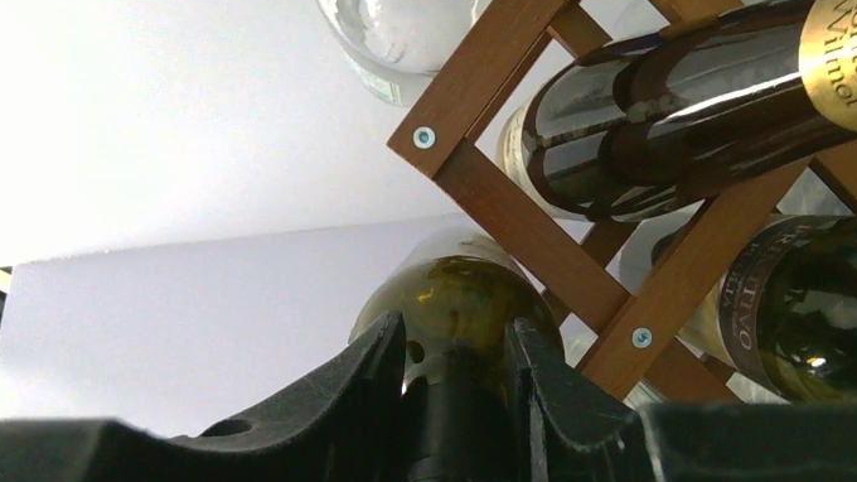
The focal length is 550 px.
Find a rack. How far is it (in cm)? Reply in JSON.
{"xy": [534, 15], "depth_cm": 18.4}
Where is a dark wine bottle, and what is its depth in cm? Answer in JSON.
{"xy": [705, 101], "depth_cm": 13.3}
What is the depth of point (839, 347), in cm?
16.8
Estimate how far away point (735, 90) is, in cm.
12.1
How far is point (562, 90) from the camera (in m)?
0.217
